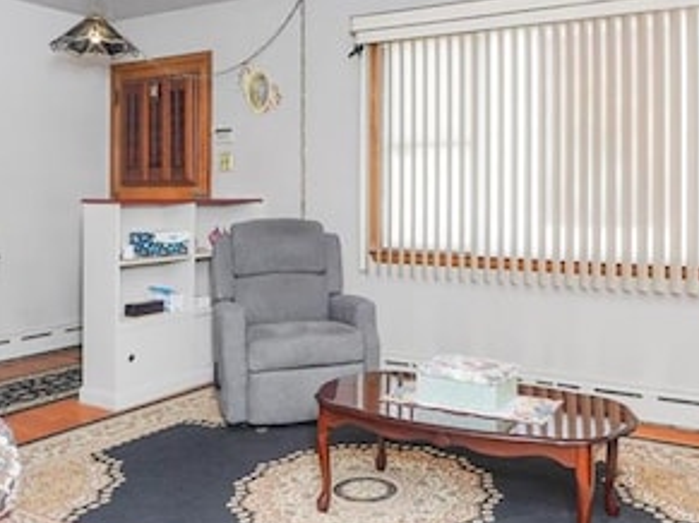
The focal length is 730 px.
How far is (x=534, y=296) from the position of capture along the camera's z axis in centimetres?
389

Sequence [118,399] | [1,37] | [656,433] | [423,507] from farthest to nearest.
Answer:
[1,37] → [118,399] → [656,433] → [423,507]

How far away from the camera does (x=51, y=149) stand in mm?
5419

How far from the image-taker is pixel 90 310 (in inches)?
164

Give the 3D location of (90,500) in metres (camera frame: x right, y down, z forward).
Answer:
(-0.95, 0.88, 2.93)

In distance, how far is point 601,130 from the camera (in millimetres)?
3532

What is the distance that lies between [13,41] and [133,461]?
3.28m

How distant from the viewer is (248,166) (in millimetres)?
4996

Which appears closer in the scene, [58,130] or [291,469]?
[291,469]

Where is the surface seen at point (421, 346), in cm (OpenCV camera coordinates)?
(44, 49, 433)

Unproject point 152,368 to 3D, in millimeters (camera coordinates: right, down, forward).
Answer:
(-1082, 577, 4271)

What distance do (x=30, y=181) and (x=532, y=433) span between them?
4.26 meters

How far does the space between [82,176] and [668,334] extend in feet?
14.1

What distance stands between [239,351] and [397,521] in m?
1.31

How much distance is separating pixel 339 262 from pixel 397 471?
57.6 inches

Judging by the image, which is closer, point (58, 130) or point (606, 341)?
point (606, 341)

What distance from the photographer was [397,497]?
2.81 meters

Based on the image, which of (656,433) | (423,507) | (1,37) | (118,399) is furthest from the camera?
(1,37)

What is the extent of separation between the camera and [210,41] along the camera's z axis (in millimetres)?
5100

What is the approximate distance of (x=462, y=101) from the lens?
400 centimetres

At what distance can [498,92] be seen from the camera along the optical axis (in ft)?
12.6

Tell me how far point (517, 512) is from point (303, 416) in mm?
1284

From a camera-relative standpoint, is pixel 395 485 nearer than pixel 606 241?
Yes
